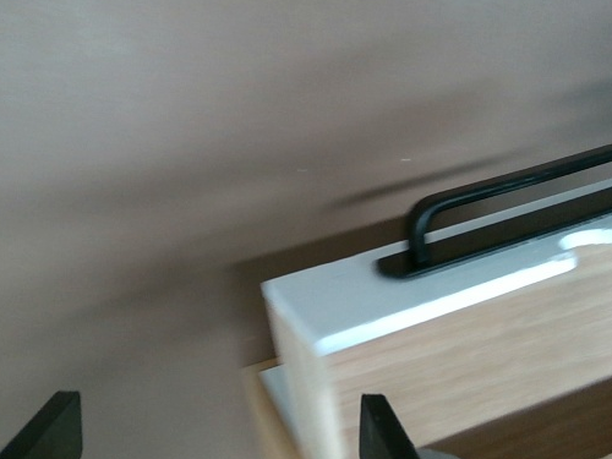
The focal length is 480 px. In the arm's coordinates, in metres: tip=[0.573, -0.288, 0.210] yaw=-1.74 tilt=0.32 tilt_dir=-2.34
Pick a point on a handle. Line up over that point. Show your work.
Handle: pixel (517, 184)
Where the gripper would land: (164, 234)
Offset right in the image ≈ 0.193 m
Offset up in the image ≈ 0.051 m
Image right, in the arm's axes = (cos(yaw), sin(yaw)) = (cos(-1.74), sin(-1.74)) = (-0.168, -0.986)
Image up, in the arm's axes = (-sin(yaw), cos(yaw)) = (0.986, -0.168)
Move = offset right · image right + offset up · image up = 0.193 · (-0.168, -0.986) + 0.051 · (0.986, -0.168) = (0.018, -0.199) m
Target = tip + move = (0.573, -0.288) + (0.018, -0.199) = (0.591, -0.487) m
Length of the move = √(0.018² + (-0.199)²) = 0.200 m
Already lined up (within 0.02 m)? 0.200 ≥ 0.02, so no
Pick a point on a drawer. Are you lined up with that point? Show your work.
Drawer: pixel (443, 293)
Where the gripper would land: (164, 234)
Offset right in the image ≈ 0.125 m
Offset up in the image ≈ 0.005 m, after correcting for the viewing angle (in raw pixels, the point is below the landing spot)
Image right, in the arm's axes = (cos(yaw), sin(yaw)) = (cos(-1.74), sin(-1.74)) = (-0.168, -0.986)
Image up, in the arm's axes = (-sin(yaw), cos(yaw)) = (0.986, -0.168)
Move = offset right · image right + offset up · image up = 0.125 · (-0.168, -0.986) + 0.005 · (0.986, -0.168) = (-0.016, -0.124) m
Target = tip + move = (0.573, -0.288) + (-0.016, -0.124) = (0.557, -0.412) m
Length of the move = √((-0.016)² + (-0.124)²) = 0.125 m
Lined up (within 0.02 m)? 0.125 ≥ 0.02, so no
